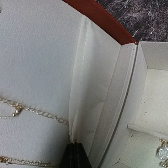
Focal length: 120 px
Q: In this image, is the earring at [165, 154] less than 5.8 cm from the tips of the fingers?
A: No.
